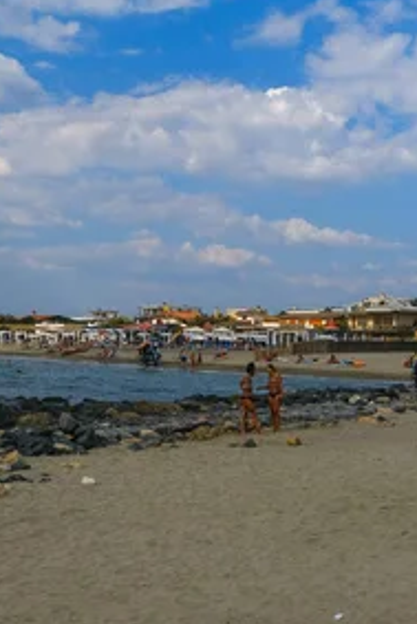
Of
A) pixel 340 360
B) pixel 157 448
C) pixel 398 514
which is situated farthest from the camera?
pixel 340 360

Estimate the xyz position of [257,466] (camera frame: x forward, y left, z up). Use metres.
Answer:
(14.59, -0.83, -2.68)

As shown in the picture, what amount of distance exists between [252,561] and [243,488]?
12.8 feet

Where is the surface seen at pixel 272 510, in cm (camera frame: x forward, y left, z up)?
(1076, -81, -254)

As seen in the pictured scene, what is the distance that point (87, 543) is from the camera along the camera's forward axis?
30.0 ft

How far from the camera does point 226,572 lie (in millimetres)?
8071

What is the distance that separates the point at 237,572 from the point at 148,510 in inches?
118

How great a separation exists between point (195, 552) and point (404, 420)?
15886 mm

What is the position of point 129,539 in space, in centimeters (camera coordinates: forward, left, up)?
(934, 88, -254)

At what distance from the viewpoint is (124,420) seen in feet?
86.5

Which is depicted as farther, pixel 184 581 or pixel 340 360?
pixel 340 360

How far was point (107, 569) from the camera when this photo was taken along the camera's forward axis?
8127 mm

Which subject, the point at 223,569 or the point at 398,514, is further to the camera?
the point at 398,514

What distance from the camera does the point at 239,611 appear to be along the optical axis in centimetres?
693

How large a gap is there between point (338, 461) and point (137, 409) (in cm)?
1555

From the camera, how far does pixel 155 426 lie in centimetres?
2410

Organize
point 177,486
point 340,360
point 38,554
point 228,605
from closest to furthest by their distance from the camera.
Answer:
1. point 228,605
2. point 38,554
3. point 177,486
4. point 340,360

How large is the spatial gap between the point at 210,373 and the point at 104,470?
154 ft

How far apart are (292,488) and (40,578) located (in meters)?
5.19

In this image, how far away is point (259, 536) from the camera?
9.44 m

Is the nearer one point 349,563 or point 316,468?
point 349,563

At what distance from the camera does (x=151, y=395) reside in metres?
39.9

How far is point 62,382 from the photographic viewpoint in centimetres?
5086
